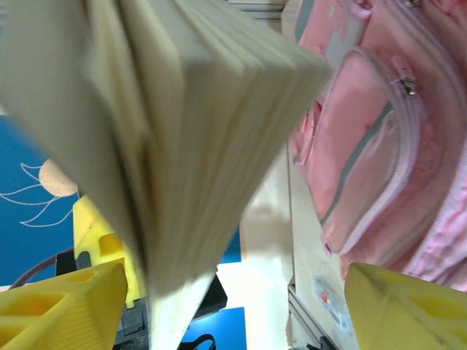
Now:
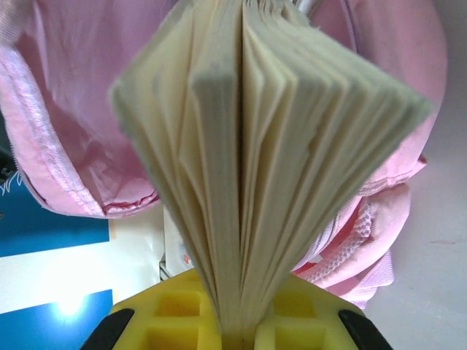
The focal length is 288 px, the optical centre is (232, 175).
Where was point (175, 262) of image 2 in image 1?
[309, 295]
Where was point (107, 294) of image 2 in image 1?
[239, 311]
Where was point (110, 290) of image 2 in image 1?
[242, 308]
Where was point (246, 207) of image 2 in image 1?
moved
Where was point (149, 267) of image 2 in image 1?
[279, 290]
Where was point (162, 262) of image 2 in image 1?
[291, 286]
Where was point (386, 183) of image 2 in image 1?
out of view
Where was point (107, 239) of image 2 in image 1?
[239, 259]
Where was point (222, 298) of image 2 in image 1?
moved
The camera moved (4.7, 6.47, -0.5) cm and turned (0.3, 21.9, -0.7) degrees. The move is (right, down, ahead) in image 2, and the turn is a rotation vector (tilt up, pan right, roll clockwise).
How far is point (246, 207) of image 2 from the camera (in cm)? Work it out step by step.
Match in image 1: it moved, so can't triangulate
Estimated depth ~ 5.4 cm
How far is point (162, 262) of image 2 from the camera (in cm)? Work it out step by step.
Match in image 1: (291, 286)
Lens distortion: small
With the camera's turn undone = (291, 286) rotated by (-0.3, -21.9, 0.7) degrees = (178, 287)
Shift in y = 287 - 262 = 25 px
Pixels from centre = 287 - 175 = 112 px
Depth = (focal length * move down - pixels from centre * move ahead) / shift = (288 * 6.47 - 112 * (-0.5)) / 25 = (1863.36 - (-56)) / 25 = 1919.36 / 25 = 76.8 cm
